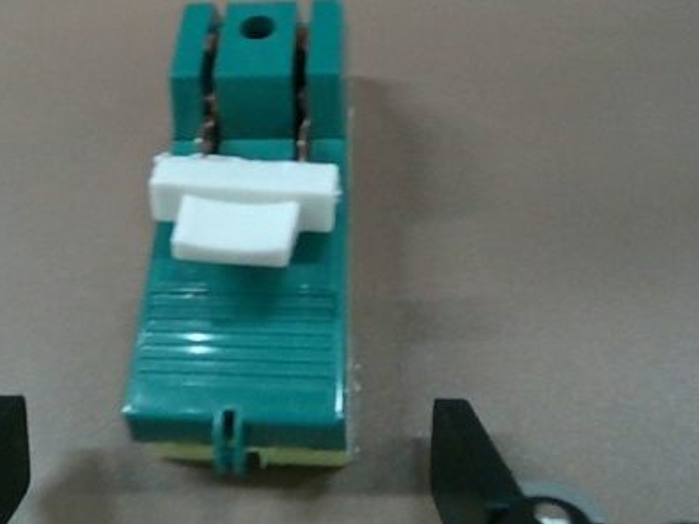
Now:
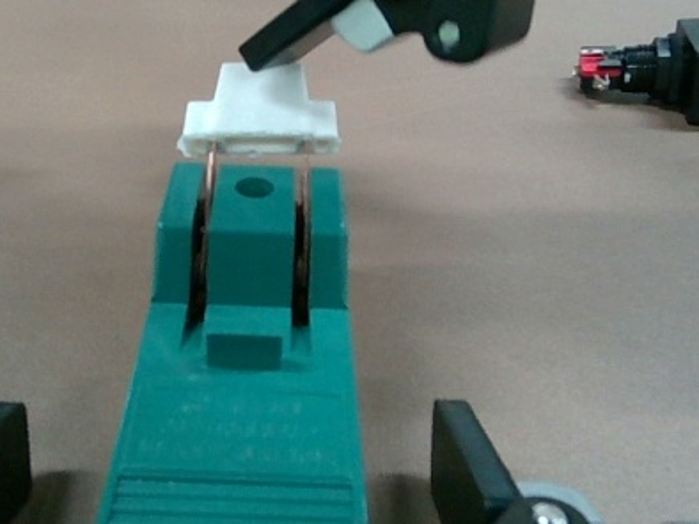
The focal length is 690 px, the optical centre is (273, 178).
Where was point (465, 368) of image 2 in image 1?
[470, 170]
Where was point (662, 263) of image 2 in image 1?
[691, 49]
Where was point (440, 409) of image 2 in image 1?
on the gripper
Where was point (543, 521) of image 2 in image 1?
on the gripper
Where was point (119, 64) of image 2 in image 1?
out of view
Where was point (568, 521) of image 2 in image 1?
on the gripper
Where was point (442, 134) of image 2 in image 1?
out of view
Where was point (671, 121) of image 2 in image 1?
out of view
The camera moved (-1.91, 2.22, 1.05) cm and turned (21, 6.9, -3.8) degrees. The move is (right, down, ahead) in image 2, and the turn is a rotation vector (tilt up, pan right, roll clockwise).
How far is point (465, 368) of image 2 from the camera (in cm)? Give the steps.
Same point in image 1: (470, 170)
Lens distortion: small
Corrected for the turn = (470, 170) rotated by (-21, -6.9, 3.8) degrees = (384, 442)
Disparity in x = 384 - 465 = -81 px
Pixels from centre = 384 - 273 = 111 px
Depth = (focal length * move right - pixels from centre * move ahead) / disparity = (690 * (-1.91) - 111 * 1.05) / (-81) = (-1317.9 - 116.55) / (-81) = -1434.45 / (-81) = 17.7 cm
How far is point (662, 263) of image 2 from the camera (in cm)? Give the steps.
Same point in image 1: (691, 49)
Lens distortion: small
Corrected for the turn = (691, 49) rotated by (-21, -6.9, 3.8) degrees = (585, 329)
Disparity in x = 585 - 662 = -77 px
Pixels from centre = 585 - 273 = 312 px
Depth = (focal length * move right - pixels from centre * move ahead) / disparity = (690 * (-1.91) - 312 * 1.05) / (-77) = (-1317.9 - 327.6) / (-77) = -1645.5 / (-77) = 21.4 cm
